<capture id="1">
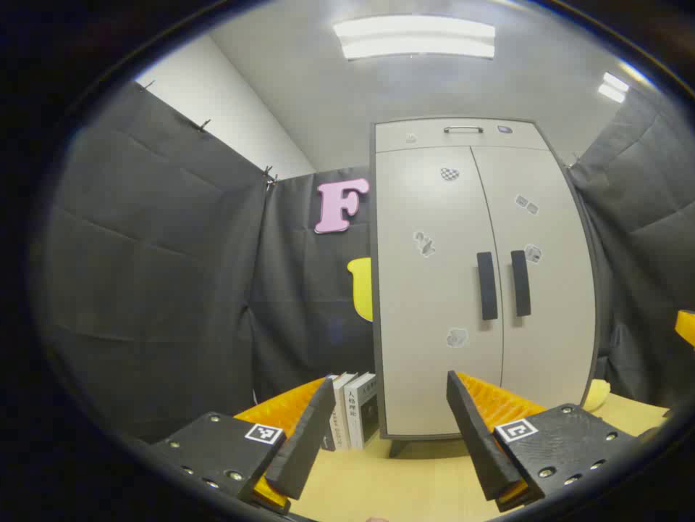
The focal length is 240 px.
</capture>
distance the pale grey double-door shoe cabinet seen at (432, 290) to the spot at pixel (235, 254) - 0.942 m
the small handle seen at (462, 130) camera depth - 0.442 m
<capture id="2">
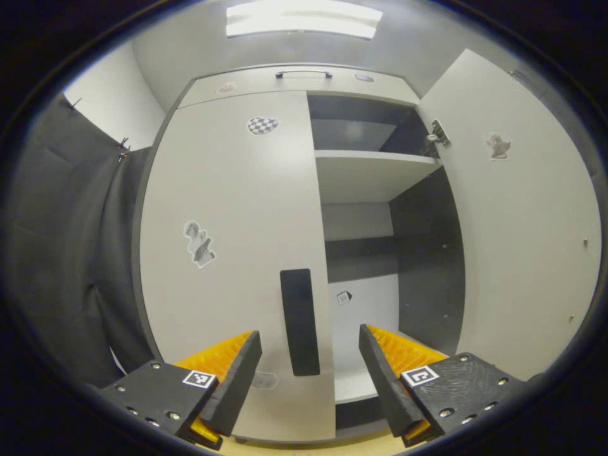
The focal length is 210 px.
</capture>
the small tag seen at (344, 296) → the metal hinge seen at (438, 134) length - 0.499 m
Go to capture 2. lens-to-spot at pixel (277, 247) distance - 0.239 m
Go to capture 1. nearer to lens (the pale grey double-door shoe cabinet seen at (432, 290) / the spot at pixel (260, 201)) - the pale grey double-door shoe cabinet seen at (432, 290)
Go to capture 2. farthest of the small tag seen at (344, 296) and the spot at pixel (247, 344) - the small tag seen at (344, 296)
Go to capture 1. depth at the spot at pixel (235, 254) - 1.023 m
